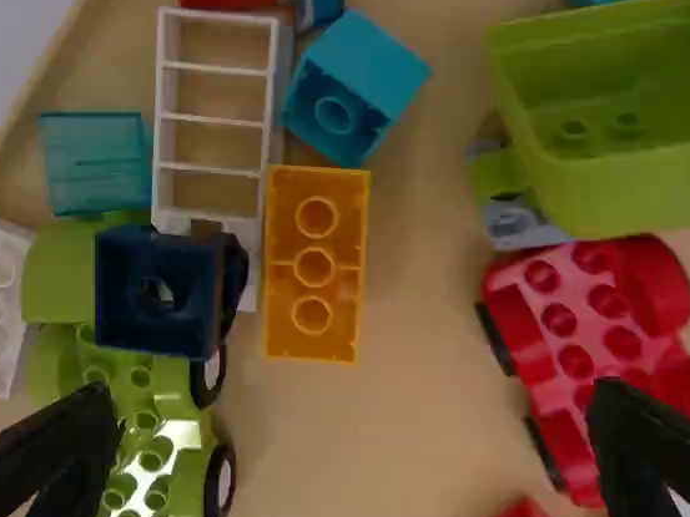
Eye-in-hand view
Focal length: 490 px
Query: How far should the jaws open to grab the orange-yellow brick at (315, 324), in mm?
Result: 33 millimetres
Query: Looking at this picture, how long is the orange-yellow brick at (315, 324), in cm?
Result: 6 centimetres
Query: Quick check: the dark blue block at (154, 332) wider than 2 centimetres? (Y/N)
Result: Y
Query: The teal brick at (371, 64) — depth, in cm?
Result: 14 centimetres
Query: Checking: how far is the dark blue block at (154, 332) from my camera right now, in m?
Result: 0.14 metres
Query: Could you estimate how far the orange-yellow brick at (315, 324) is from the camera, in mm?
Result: 161 millimetres
